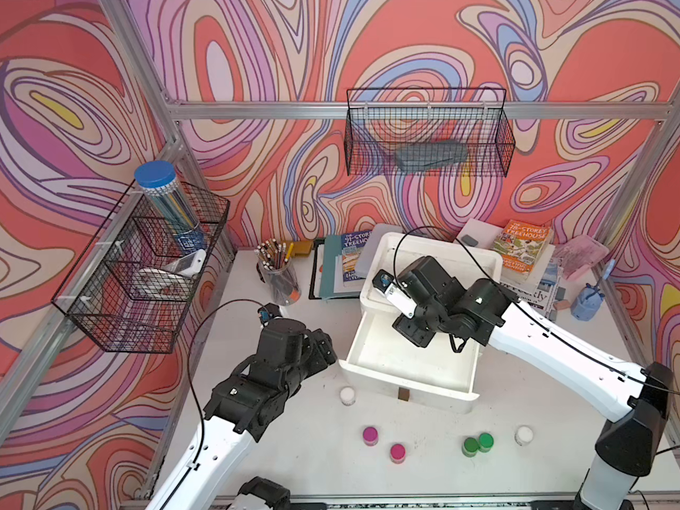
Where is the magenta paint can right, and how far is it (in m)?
(397, 452), 0.809 m
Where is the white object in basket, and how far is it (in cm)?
(186, 265), 73.8 cm
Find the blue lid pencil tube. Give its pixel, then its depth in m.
(158, 178), 0.702 m
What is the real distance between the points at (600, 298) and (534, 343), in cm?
62.1
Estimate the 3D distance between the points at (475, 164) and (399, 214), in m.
0.266
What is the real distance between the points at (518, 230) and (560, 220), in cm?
19.1
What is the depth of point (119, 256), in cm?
72.9
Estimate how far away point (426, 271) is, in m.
0.561
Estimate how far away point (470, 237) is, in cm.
112.1
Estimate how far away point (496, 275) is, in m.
0.808
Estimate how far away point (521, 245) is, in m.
1.063
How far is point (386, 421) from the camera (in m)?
0.881
